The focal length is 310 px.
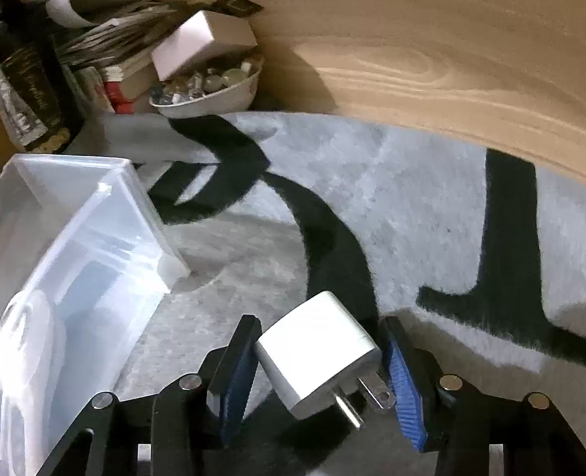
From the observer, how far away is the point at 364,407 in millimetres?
108

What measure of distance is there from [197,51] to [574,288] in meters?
0.32

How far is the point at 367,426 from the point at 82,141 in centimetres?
32.7

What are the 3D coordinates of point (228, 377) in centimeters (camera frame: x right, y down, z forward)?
(-1.9, 3.9, 7.8)

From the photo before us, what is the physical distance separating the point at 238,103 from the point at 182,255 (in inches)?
5.87

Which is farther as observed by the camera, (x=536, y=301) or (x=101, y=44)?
(x=101, y=44)

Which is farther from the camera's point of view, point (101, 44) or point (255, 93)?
point (255, 93)

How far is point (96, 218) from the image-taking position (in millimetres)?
100

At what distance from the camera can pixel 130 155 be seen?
248 mm

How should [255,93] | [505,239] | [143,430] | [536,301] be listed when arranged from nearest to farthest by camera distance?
[143,430] → [536,301] → [505,239] → [255,93]

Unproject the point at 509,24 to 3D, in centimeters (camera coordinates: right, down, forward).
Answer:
(16.4, -17.2, 14.9)

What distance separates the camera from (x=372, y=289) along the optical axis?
0.14 m

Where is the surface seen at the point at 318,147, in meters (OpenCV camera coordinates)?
(0.017, -0.065, 0.213)

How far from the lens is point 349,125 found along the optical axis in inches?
8.99

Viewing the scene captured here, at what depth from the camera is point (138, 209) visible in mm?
120

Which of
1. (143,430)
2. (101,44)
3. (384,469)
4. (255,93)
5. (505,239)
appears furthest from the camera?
(255,93)

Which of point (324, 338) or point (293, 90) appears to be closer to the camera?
point (324, 338)

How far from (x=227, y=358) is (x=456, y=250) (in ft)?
0.42

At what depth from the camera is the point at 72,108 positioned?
230mm

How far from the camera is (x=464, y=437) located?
0.163ft

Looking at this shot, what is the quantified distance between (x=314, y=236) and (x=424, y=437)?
121mm

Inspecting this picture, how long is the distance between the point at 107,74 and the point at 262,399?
0.30 meters

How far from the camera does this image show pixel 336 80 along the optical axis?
26.2 cm
